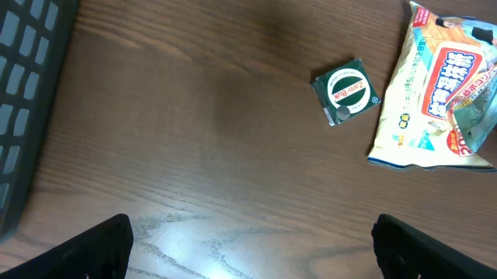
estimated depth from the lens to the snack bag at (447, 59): 11.3 in.
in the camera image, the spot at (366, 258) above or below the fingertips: Below.
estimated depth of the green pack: 12.0 in.
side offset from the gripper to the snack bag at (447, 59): 9.0 in right.
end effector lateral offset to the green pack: 4.5 in right.
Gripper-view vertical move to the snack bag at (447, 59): Up.
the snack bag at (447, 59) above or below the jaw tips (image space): Above.
